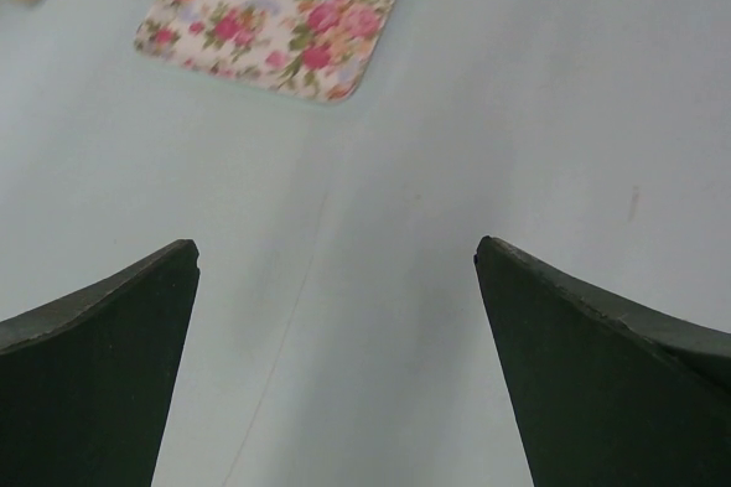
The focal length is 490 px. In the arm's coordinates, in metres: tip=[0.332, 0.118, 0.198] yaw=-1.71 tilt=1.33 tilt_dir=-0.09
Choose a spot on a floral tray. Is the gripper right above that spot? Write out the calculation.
Floral tray: pixel (278, 0)
Spot straight below the gripper: (390, 335)
Offset right in the image: about -0.085 m
Offset up in the image: about 0.286 m
Image right, in the arm's axes = (cos(yaw), sin(yaw)) = (cos(-1.71), sin(-1.71)) = (-0.139, -0.990)
Image up, in the arm's axes = (-sin(yaw), cos(yaw)) = (0.990, -0.139)
Move = offset right * image right + offset up * image up = -0.085 * (-0.139, -0.990) + 0.286 * (0.990, -0.139) = (0.295, 0.044) m
Goal = tip + move = (0.332, 0.118) + (0.295, 0.044) = (0.627, 0.162) m
Distance to move = sqrt(0.295^2 + 0.044^2) = 0.298 m
Lined up (within 0.02 m)? 0.298 >= 0.02, so no
